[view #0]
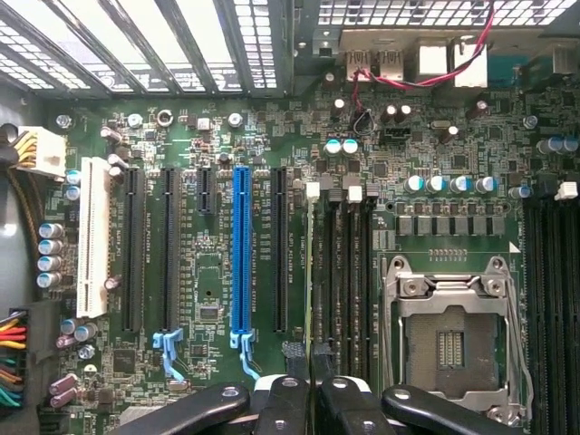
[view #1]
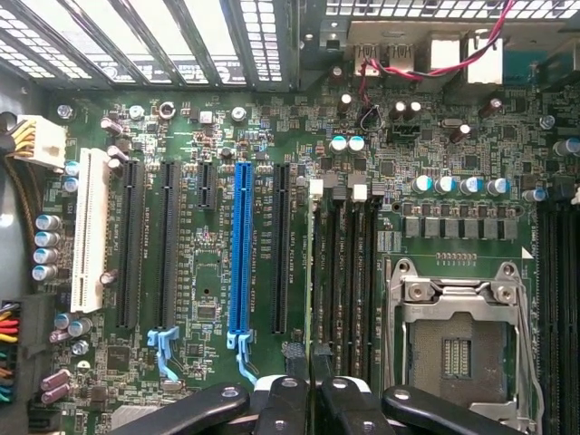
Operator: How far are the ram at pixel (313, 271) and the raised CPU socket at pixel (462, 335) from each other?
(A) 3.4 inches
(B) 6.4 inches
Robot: (A) 3.4 inches
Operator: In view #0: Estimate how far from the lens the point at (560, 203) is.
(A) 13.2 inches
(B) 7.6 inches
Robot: (B) 7.6 inches
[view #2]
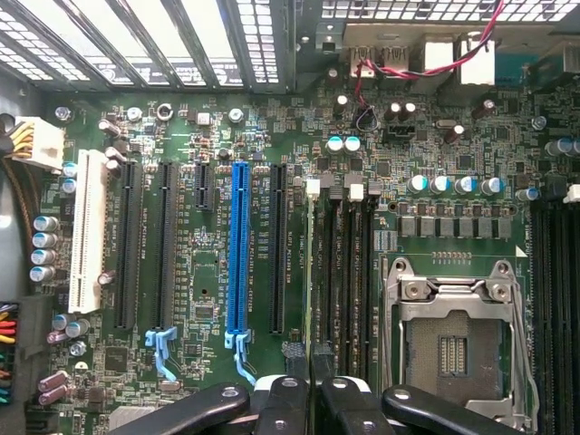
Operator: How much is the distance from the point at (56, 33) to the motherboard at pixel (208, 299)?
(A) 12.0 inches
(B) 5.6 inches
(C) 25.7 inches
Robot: (B) 5.6 inches
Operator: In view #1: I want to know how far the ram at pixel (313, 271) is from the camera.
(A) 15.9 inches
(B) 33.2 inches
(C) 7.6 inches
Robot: (C) 7.6 inches
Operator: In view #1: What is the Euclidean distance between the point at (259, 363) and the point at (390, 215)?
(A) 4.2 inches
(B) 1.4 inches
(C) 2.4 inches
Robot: (A) 4.2 inches
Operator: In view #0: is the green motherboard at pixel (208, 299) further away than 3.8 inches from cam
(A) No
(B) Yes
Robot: (B) Yes
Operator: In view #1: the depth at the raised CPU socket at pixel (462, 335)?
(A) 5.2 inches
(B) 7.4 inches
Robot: (B) 7.4 inches
